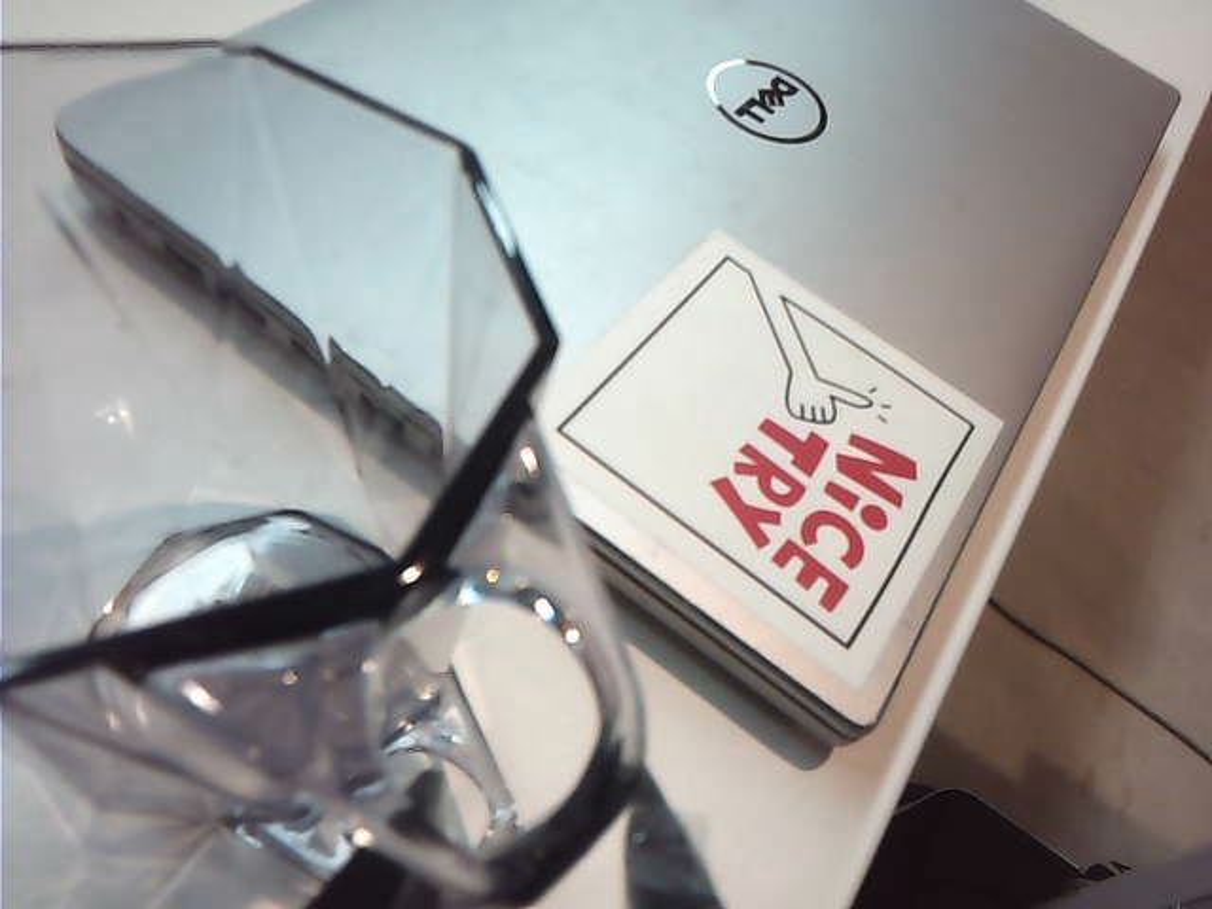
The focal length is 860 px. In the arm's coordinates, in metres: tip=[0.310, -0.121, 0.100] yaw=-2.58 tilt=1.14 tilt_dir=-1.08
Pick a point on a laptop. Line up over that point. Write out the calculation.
Laptop: at (798, 245)
Going straight down, the gripper lands at: (507, 887)
Gap right in the image: about 0.065 m
Gap up in the image: about 0.163 m
Image right, in the arm's axes = (cos(yaw), sin(yaw)) = (cos(-2.58), sin(-2.58)) = (-0.846, -0.533)
Image up, in the arm's axes = (-sin(yaw), cos(yaw)) = (0.533, -0.846)
Move = gap right * image right + gap up * image up = 0.065 * (-0.846, -0.533) + 0.163 * (0.533, -0.846) = (0.032, -0.173) m
New position = tip + move = (0.310, -0.121) + (0.032, -0.173) = (0.342, -0.294) m
Length of the move = sqrt(0.032^2 + (-0.173)^2) = 0.176 m
Already lined up (within 0.02 m)? 0.176 >= 0.02, so no
